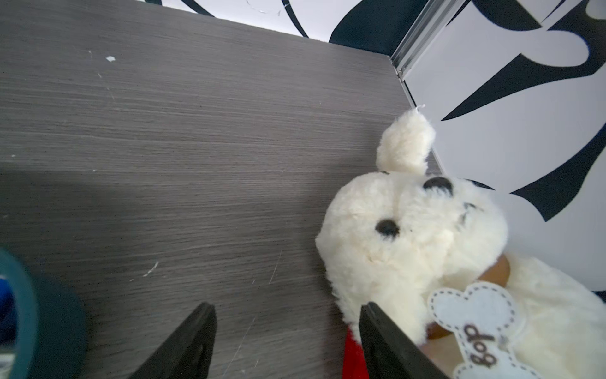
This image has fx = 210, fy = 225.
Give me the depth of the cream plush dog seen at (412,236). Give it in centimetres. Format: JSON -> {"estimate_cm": 13.2}
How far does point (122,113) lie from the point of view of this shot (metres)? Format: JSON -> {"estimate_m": 0.203}
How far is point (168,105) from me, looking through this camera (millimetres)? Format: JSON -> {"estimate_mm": 219}
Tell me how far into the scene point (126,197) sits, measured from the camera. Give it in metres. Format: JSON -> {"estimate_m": 0.171}
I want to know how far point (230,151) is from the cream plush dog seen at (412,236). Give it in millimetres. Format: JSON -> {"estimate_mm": 172}
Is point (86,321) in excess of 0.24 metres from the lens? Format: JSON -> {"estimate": false}
